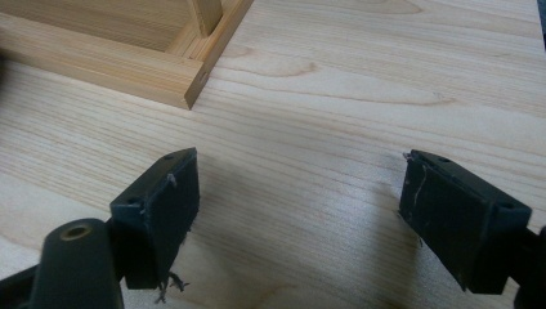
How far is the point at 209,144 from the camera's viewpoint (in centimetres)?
11.7

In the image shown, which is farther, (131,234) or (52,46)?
(52,46)

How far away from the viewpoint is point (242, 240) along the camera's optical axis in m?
0.10

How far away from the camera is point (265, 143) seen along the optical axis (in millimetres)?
117

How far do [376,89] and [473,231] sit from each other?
0.08 m

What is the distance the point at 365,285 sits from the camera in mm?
91

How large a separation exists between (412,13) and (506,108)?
0.07m

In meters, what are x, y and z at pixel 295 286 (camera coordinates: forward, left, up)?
(0.091, -0.007, -0.043)

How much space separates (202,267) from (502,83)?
0.512 ft

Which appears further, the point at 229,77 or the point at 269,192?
the point at 229,77

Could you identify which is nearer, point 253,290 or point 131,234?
point 131,234

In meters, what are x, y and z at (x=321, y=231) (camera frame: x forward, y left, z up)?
(0.100, -0.017, -0.027)

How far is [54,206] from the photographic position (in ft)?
0.34

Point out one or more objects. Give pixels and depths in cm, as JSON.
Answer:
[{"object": "bamboo shoe rack", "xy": [187, 80], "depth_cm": 11.9}]

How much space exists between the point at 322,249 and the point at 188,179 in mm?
51

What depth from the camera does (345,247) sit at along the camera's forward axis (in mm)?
97

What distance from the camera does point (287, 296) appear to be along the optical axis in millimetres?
90

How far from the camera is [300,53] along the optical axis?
14.1 centimetres
